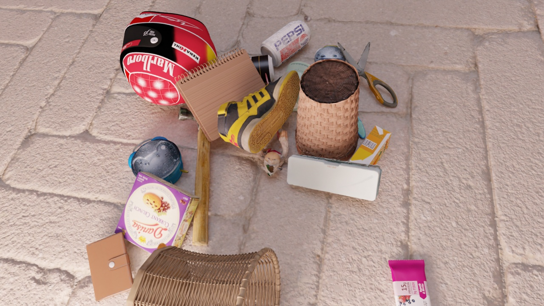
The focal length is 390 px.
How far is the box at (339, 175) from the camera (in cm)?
83.2
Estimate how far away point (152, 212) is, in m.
0.814
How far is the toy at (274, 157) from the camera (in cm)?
89.8
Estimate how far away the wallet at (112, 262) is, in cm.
81.0
